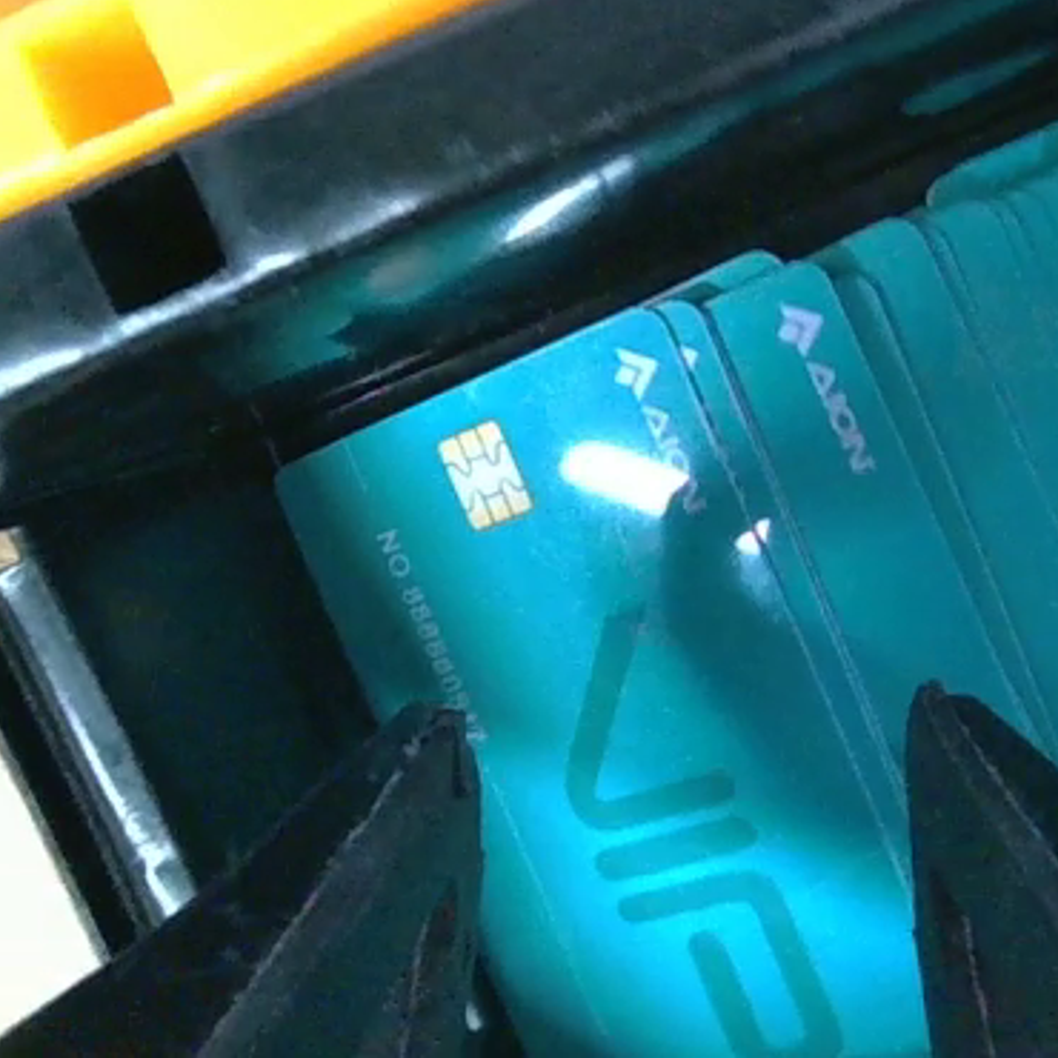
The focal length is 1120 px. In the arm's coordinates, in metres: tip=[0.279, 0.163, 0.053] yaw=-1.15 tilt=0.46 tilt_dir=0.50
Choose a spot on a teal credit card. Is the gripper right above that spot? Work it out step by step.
Teal credit card: at (533, 556)
Where the gripper would land: (702, 687)
Error right in the picture ≈ -0.018 m
Error up in the picture ≈ 0.014 m
Picture right, in the arm's axes = (cos(yaw), sin(yaw)) = (cos(-1.15), sin(-1.15)) = (0.408, -0.913)
Picture up, in the arm's axes = (-sin(yaw), cos(yaw)) = (0.913, 0.408)
Move = error right × picture right + error up × picture up = -0.018 × (0.408, -0.913) + 0.014 × (0.913, 0.408) = (0.005, 0.022) m
Goal = tip + move = (0.279, 0.163) + (0.005, 0.022) = (0.284, 0.185) m
Length of the move = √(0.005² + 0.022²) = 0.023 m
Lined up (within 0.02 m)? 0.023 ≥ 0.02, so no
